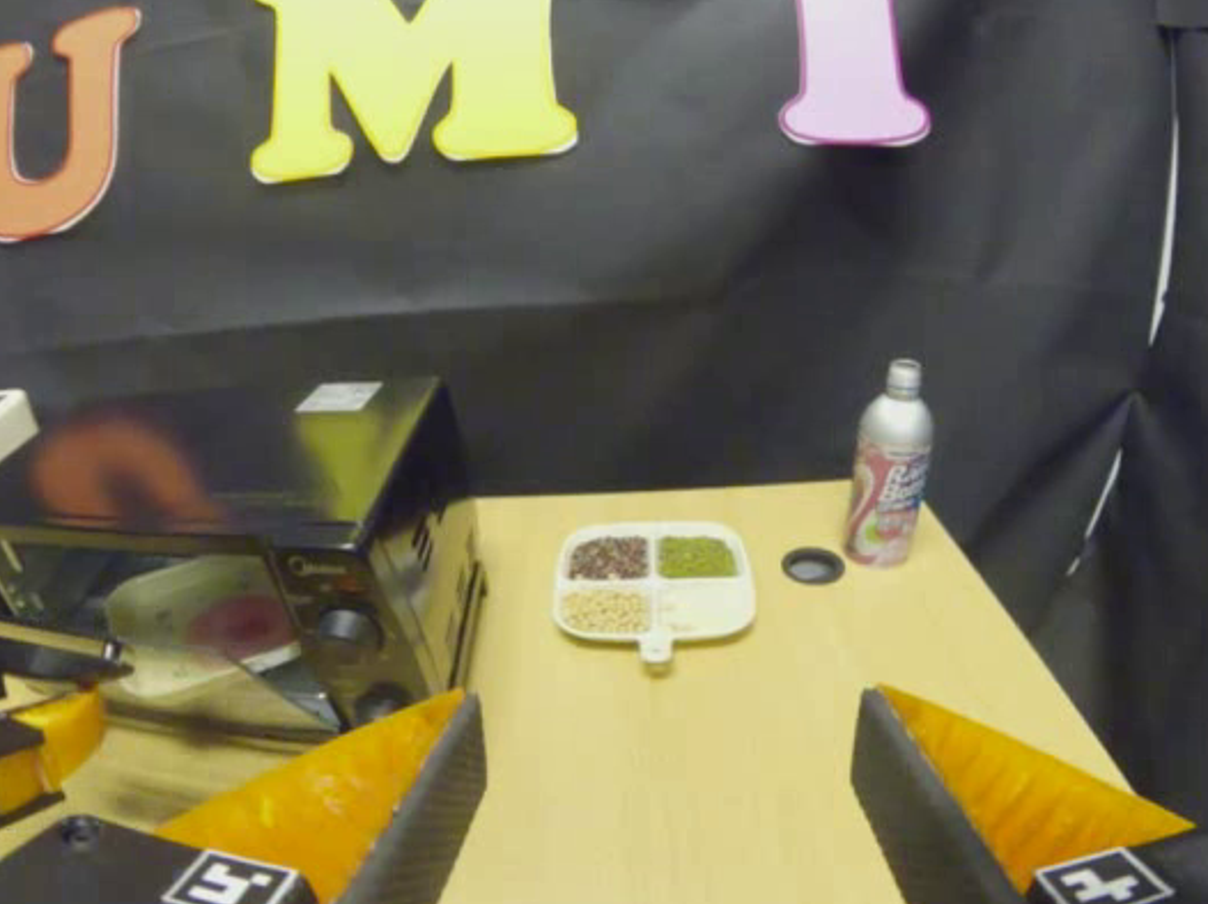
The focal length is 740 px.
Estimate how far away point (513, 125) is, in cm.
66.7
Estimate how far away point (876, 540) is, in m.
0.595
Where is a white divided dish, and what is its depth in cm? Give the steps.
Position in the image: (697, 609)
Opposite edges: (554, 594), (754, 594)
Span in pixels = 754 - 554 = 200 px
Actual span ≈ 15.9 cm
Depth = focal length × actual span / span in pixels = 740 × 15.9 / 200 = 58.8 cm
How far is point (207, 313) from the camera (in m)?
0.691
